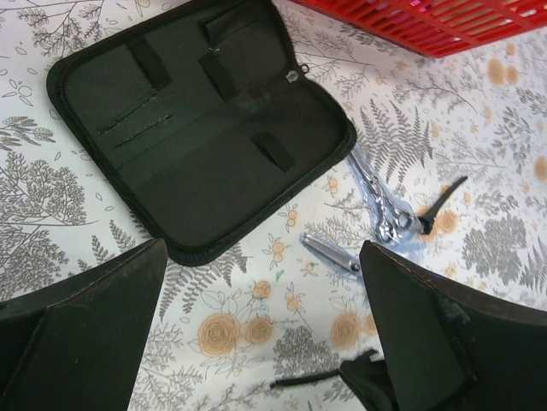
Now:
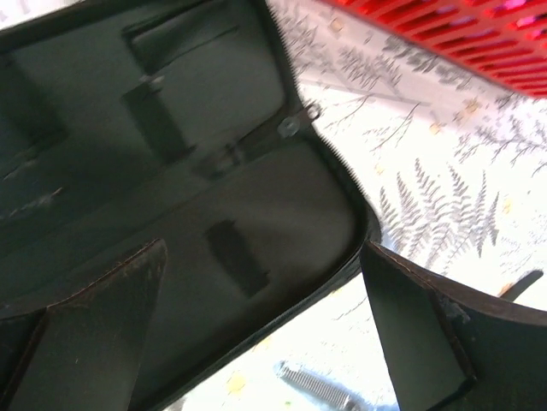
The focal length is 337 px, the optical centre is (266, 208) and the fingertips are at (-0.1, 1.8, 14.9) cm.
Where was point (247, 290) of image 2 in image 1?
[283, 168]
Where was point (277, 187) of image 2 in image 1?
[291, 112]
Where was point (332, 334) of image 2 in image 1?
[334, 216]
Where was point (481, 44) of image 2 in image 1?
[396, 21]
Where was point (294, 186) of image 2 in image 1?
[300, 110]
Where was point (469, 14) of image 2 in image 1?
[385, 1]
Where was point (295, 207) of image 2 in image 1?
[303, 122]
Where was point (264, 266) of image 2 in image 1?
[291, 155]
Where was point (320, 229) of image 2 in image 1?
[319, 133]
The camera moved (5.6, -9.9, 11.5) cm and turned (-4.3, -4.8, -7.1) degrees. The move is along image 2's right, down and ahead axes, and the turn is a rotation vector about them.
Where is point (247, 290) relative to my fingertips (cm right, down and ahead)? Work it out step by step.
Same point in image 1: (283, 168)
Lens distortion: small
Corrected for the turn = (283, 168) rotated by (4.3, 4.8, 7.1) degrees = (318, 146)
Disparity in y = 146 - 290 = -144 px
Pixels from centre = 146 - 208 = -62 px
Depth = (focal length · move down - pixels from centre · move ahead) / disparity = (337 · (-9.9) - (-62) · 11.5) / (-144) = (-3336.3 - (-713)) / (-144) = -2623.3 / (-144) = 18.2 cm
Right of the camera = (x - centre x) · depth / focal length = (247 - 266) · 18.2 / 337 = -1.0 cm
Down from the camera = (y - centre y) · depth / focal length = (290 - 208) · 18.2 / 337 = 4.4 cm
From the fingertips = (right, down, depth) - fingertips = (-1.0, 4.4, 18.2) - (-0.1, 1.8, 14.9) = (-0.9, 2.6, 3.3) cm
If I closed now, would that point be between the fingertips? no
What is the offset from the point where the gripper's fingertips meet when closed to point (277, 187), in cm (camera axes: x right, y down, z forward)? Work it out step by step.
Same point in image 1: (291, 112)
Lens distortion: small
Corrected for the turn = (291, 112) rotated by (4.3, 4.8, 7.1) degrees = (334, 89)
Disparity in y = 89 - 187 = -98 px
Pixels from centre = 89 - 208 = -119 px
Depth = (focal length · move down - pixels from centre · move ahead) / disparity = (337 · (-9.9) - (-119) · 11.5) / (-98) = (-3336.3 - (-1368.5)) / (-98) = -1967.8 / (-98) = 20.1 cm
Right of the camera = (x - centre x) · depth / focal length = (277 - 266) · 20.1 / 337 = 0.7 cm
Down from the camera = (y - centre y) · depth / focal length = (187 - 208) · 20.1 / 337 = -1.3 cm
From the fingertips = (right, down, depth) - fingertips = (0.7, -1.3, 20.1) - (-0.1, 1.8, 14.9) = (0.8, -3.1, 5.2) cm
If I closed now, would that point be between the fingertips? no
